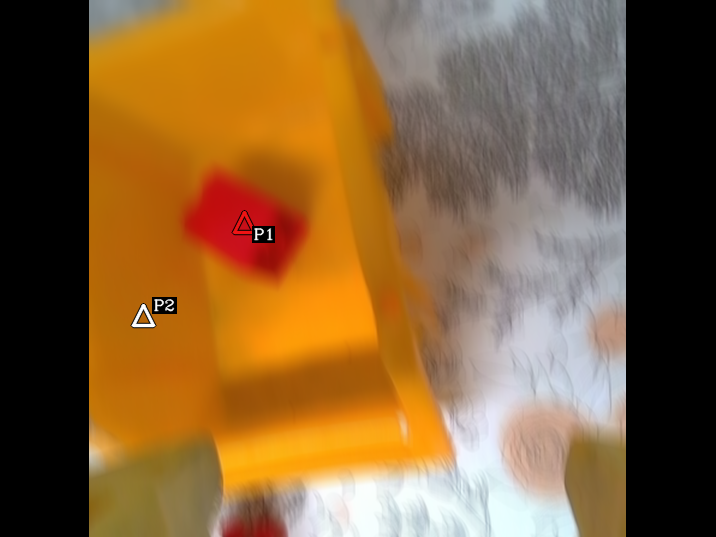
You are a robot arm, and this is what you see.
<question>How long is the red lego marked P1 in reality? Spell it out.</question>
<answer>five centimetres</answer>
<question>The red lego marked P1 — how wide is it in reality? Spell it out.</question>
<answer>three centimetres</answer>
